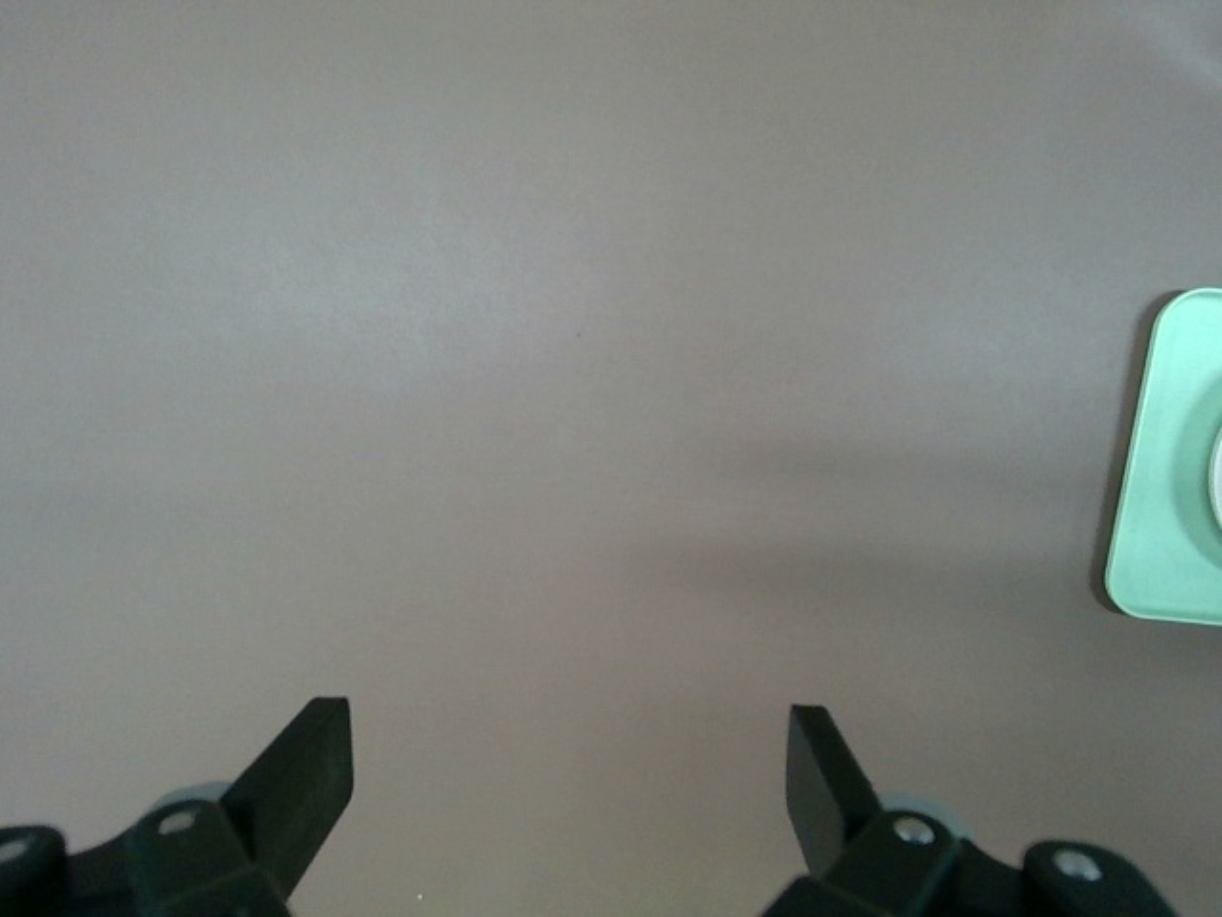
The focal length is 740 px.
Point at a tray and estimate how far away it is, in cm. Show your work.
Location: (1169, 459)
Edge pixels: (1162, 308), (1162, 619)
Span in pixels = 619 - 308 = 311 px
True span ≈ 25.2 cm
Depth = focal length × true span / span in pixels = 740 × 25.2 / 311 = 60.0 cm
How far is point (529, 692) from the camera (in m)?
0.623
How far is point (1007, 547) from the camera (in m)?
0.604
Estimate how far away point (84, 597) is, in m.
0.617
